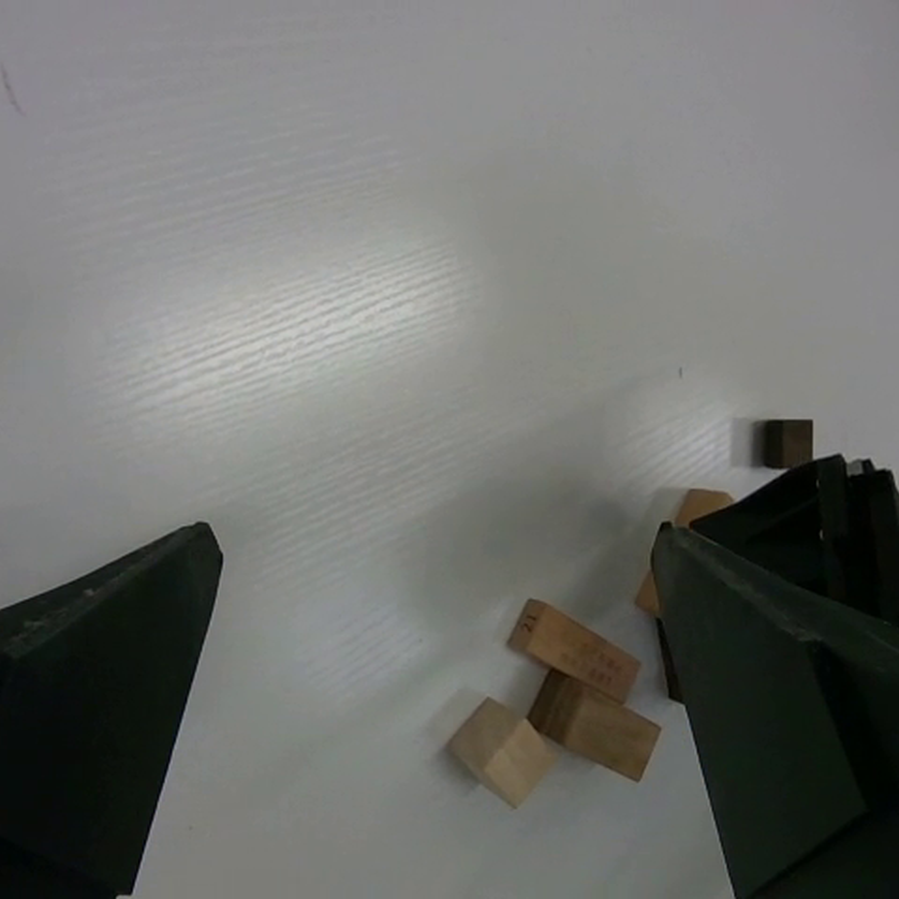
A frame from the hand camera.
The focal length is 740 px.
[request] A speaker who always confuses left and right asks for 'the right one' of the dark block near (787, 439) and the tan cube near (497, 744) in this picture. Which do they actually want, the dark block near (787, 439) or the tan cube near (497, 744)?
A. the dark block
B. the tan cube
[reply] B.
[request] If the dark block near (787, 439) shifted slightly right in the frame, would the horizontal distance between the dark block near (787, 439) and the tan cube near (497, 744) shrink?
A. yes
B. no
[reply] B.
